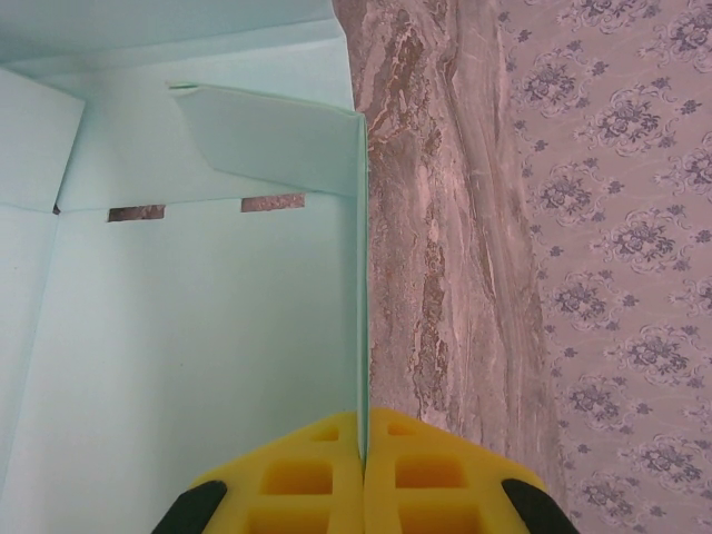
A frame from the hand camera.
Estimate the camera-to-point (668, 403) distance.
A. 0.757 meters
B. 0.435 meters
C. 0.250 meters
B
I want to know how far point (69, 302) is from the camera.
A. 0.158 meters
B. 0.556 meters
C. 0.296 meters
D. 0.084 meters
A
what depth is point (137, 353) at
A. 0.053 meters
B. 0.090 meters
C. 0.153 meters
C
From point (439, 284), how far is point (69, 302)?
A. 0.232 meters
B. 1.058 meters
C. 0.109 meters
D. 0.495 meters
A
